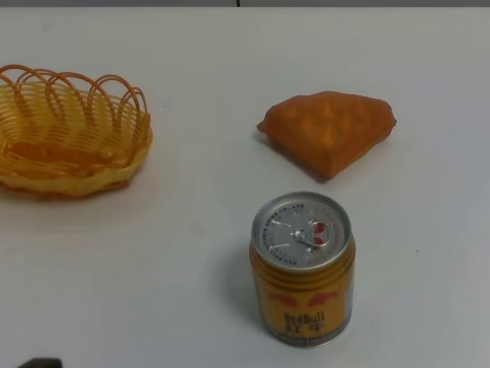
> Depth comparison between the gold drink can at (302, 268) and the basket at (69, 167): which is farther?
the basket
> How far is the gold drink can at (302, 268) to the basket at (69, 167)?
25.5cm
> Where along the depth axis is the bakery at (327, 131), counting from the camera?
48.7cm
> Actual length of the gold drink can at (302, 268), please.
10.2cm
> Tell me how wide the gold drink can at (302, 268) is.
6.1cm
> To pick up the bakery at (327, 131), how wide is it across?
8.0cm
